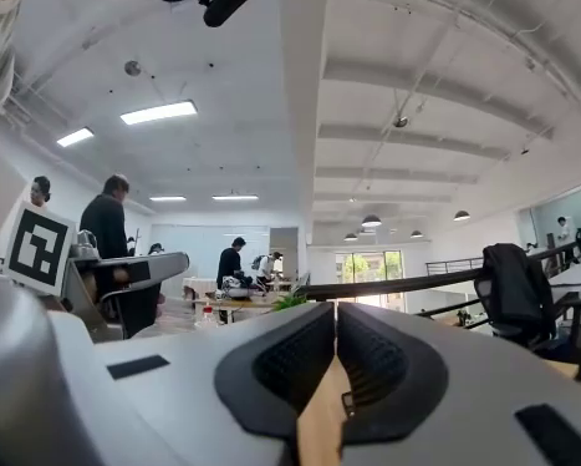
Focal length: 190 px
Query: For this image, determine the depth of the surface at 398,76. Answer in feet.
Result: 6.1
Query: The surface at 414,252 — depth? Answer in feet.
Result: 22.1
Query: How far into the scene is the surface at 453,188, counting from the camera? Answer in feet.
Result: 16.3
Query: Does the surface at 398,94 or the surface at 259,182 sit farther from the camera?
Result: surface at 259,182
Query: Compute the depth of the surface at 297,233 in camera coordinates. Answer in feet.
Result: 19.9
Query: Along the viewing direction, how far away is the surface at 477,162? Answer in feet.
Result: 11.4
